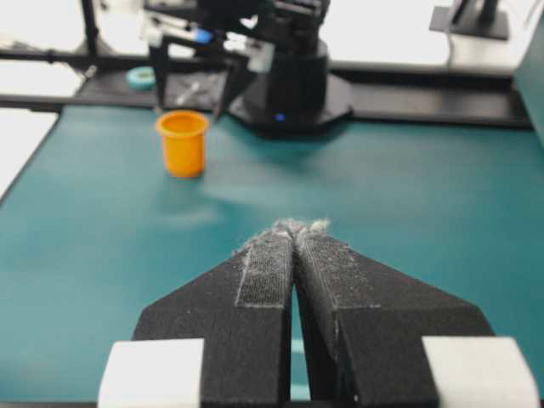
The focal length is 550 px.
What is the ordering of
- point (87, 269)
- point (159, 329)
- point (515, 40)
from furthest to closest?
point (515, 40) → point (87, 269) → point (159, 329)

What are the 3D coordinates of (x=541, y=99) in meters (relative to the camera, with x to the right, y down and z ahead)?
(0.397, -0.163, 0.803)

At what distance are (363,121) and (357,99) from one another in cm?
6.7

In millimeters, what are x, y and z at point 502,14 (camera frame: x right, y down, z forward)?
(537, -454, 1266)

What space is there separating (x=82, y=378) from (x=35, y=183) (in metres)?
0.278

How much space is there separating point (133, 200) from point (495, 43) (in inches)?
33.57

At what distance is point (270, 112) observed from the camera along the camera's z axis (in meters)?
0.759

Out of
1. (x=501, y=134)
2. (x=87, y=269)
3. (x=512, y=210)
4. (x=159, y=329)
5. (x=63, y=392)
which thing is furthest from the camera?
(x=501, y=134)

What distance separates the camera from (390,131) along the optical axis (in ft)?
2.569

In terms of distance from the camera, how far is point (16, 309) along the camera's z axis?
1.569 ft

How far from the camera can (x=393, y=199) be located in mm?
653

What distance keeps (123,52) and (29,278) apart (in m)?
0.588

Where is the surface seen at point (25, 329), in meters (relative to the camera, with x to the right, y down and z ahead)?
(-0.204, 0.099, 0.463)

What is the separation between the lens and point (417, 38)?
1095 mm

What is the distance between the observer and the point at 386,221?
61.9 cm

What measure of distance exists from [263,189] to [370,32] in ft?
1.955

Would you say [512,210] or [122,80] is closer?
[512,210]

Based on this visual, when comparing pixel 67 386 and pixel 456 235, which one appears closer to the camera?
pixel 67 386

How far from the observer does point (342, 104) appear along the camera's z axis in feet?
2.608

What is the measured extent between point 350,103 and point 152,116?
0.284 meters

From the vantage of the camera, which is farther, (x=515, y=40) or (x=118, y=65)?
(x=515, y=40)

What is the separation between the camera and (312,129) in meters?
0.754

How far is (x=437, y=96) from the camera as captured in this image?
0.881 meters
